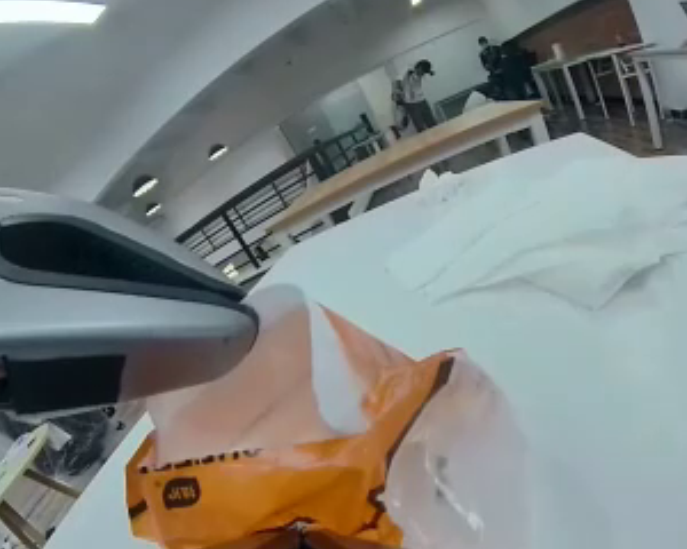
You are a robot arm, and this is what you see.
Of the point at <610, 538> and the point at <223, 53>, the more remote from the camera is the point at <223, 53>.
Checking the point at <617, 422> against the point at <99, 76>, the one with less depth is the point at <617, 422>.
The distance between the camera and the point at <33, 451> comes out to 69.6 cm.
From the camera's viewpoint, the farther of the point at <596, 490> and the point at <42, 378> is the point at <596, 490>.
